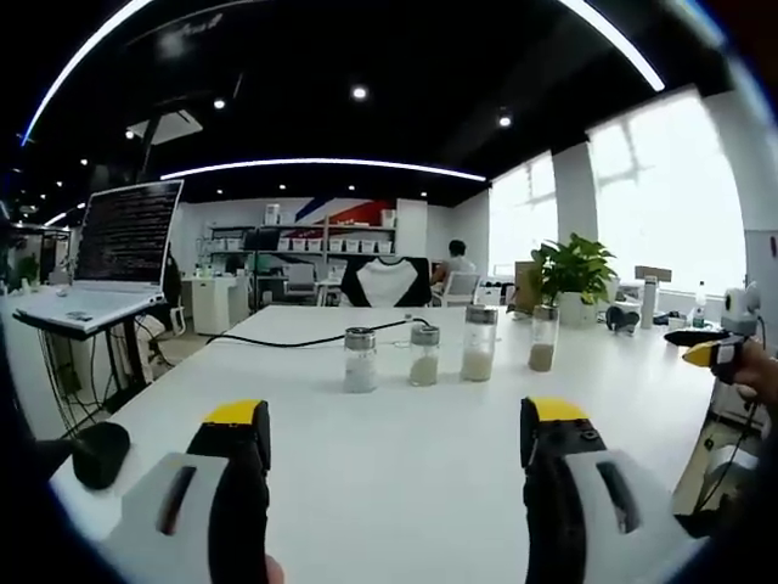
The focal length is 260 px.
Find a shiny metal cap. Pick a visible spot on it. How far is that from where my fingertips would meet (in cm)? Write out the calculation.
Where the fingertips would meet: pixel (392, 389), depth ≈ 12.4 cm
Shiny metal cap: pixel (360, 340), depth ≈ 33.8 cm
Ahead = object depth - fingertip depth = 33.8 - 12.4 = 21.4 cm
Right of the fingertips ≈ -4.7 cm
Down from the fingertips ≈ 1.6 cm
Total distance = √(ahead² + right² + down²) = √(21.4² + (-4.7)² + 1.6²) = 22.0 cm
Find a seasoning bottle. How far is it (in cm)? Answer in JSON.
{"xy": [479, 316], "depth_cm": 38.5}
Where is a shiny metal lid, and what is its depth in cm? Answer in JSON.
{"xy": [426, 335], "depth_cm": 37.3}
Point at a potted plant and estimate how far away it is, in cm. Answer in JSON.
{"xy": [574, 273], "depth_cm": 80.4}
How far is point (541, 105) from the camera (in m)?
2.020
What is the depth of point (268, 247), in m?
3.389
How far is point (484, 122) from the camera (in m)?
2.656
